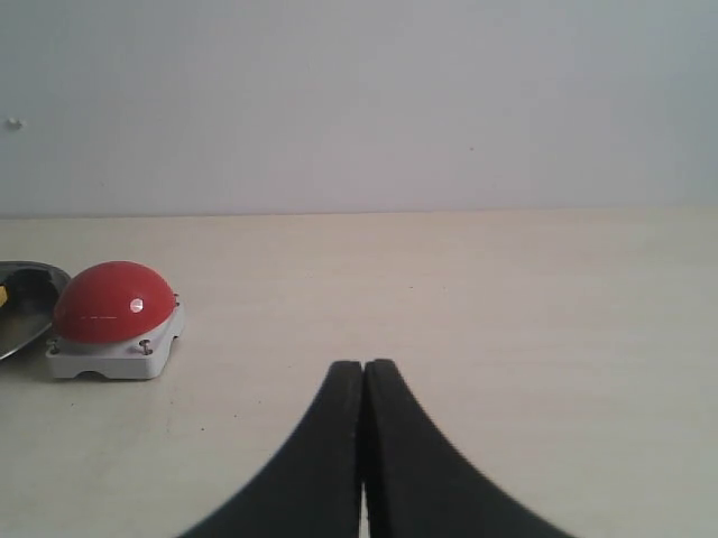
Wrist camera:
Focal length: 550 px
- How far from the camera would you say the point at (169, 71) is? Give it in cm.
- Around 63.5 cm.
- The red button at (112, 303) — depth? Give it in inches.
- It's 16.3 in away.
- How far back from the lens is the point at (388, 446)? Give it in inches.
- That's 3.2 in.
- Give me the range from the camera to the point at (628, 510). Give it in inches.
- Looks like 12.7 in.
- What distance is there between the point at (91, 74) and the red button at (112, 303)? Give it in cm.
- They're about 35.0 cm apart.
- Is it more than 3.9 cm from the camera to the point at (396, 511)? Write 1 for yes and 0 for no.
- 1
